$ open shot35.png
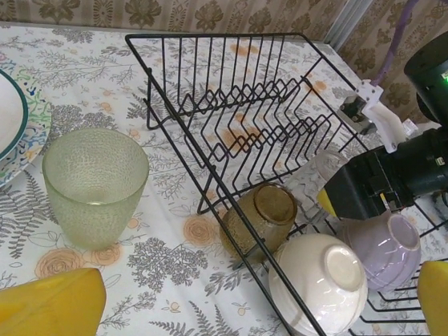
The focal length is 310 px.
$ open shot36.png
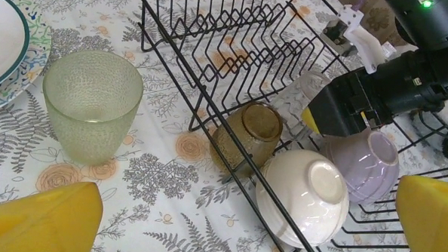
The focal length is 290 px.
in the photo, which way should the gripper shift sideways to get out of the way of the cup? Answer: right
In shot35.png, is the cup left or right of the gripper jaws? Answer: left
